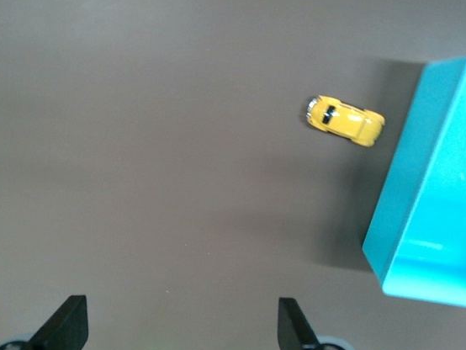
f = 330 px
### You're trying to reach the yellow beetle car @ (331,115). Move left or right?
A: right
B: left
A

### Measure how far the yellow beetle car @ (331,115) sits above or below the gripper's centerline in the wrist view.
A: 12.4 centimeters down
B: 12.4 centimeters up
B

### Would the gripper still be short of the yellow beetle car @ (331,115) after advancing 60 centimeters in the direction it points?
A: Yes
B: No
B

